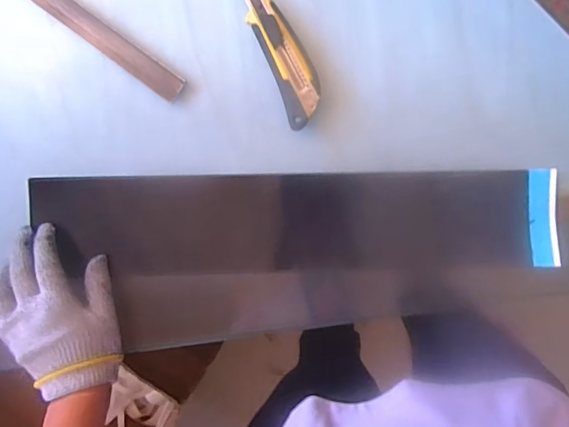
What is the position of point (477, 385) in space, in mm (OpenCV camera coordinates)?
(167, 145, 429)

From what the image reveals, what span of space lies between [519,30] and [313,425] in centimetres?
42.1

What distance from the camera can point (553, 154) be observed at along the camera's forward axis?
1.596ft

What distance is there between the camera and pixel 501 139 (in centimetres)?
49.1

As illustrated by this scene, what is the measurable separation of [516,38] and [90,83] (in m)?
0.437

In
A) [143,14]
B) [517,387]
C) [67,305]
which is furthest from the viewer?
[143,14]

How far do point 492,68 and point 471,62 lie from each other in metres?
0.022

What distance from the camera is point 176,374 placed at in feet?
2.803

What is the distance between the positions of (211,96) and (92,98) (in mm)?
120

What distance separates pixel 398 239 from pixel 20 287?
0.766 meters

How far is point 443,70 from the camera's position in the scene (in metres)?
0.480

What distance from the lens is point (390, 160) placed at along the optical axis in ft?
1.622

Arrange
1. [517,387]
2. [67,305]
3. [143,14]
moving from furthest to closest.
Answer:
[143,14] → [67,305] → [517,387]

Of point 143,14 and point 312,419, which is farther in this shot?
point 143,14

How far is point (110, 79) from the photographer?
49.9 centimetres

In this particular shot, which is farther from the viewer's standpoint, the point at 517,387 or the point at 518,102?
the point at 518,102

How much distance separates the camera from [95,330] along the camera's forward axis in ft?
1.567

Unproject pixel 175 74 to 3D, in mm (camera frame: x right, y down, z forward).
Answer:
(-108, -142, 485)

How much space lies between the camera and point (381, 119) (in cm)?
48.7

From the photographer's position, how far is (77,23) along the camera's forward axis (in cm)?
49.0

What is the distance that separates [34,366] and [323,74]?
38.6cm

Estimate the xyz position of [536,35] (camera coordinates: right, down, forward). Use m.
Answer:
(0.256, -0.180, 0.461)
